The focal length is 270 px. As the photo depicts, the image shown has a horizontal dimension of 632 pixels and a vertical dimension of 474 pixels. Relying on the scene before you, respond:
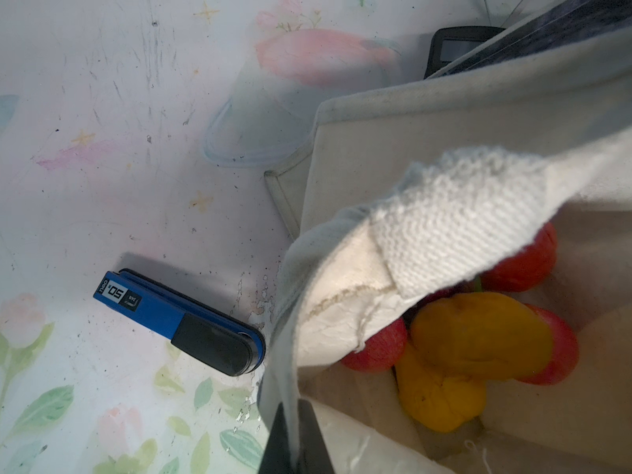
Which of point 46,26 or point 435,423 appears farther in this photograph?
point 46,26

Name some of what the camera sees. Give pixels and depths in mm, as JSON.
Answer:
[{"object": "blue stapler", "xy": [177, 324], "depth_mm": 195}]

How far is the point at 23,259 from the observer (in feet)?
0.75

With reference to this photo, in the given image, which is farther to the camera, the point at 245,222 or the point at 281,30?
the point at 281,30

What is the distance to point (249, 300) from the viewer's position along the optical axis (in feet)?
0.82

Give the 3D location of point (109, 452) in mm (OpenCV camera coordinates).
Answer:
(-180, 174, 206)

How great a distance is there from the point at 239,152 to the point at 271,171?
1.77 inches

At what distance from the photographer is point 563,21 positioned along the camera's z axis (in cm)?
14.8

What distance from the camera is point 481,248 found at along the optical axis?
0.07 m

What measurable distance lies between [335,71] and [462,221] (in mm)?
315

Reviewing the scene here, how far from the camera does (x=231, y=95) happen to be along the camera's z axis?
0.29 meters

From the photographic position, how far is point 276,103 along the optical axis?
29.8 cm

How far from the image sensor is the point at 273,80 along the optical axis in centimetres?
30.2

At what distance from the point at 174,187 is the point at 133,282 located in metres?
0.10

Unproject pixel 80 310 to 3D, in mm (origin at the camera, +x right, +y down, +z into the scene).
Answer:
(-220, 64, 226)

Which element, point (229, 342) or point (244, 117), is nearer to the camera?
point (229, 342)

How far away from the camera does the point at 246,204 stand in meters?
0.28

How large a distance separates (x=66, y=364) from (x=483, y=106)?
33.5 centimetres
